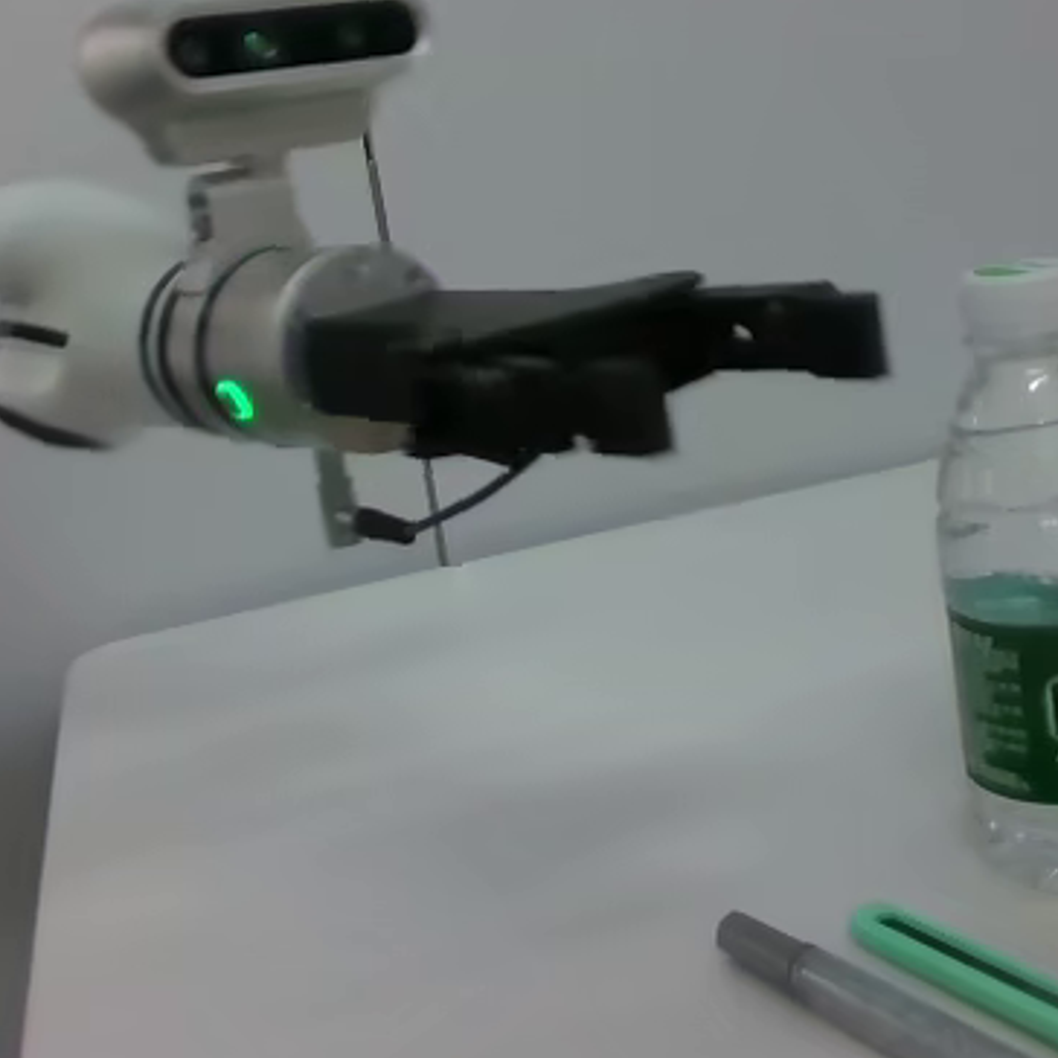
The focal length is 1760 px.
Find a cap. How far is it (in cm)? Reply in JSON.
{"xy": [1015, 300], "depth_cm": 47.5}
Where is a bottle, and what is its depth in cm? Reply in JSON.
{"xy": [1042, 498], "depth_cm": 48.3}
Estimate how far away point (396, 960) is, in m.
0.52
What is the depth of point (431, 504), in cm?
91.4
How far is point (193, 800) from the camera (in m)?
0.66
